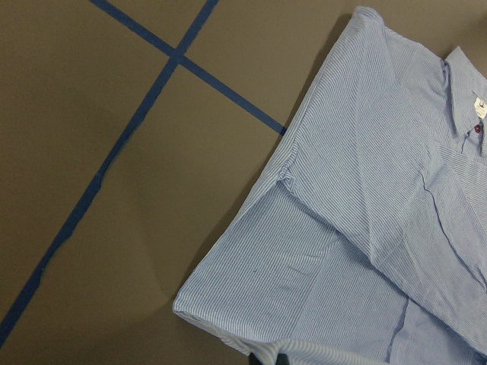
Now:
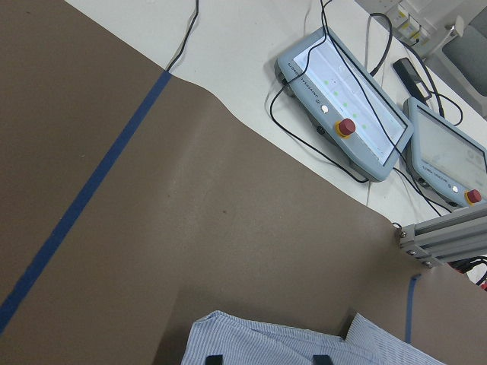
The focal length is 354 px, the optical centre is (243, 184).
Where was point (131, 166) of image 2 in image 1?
out of view
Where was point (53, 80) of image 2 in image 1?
out of view
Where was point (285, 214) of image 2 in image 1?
out of view
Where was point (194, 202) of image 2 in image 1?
out of view
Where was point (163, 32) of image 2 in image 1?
out of view
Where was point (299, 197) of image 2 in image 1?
out of view
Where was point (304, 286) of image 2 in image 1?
[421, 16]
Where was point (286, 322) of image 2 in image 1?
[404, 35]
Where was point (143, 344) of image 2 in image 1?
[313, 11]
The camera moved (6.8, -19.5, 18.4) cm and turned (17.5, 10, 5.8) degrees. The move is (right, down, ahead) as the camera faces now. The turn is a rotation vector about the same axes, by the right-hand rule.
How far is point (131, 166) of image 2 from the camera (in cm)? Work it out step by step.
Same point in image 1: out of view, so can't triangulate
Depth ≈ 32.5 cm
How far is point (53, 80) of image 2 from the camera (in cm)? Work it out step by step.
Same point in image 1: out of view, so can't triangulate
Depth ≈ 31.8 cm
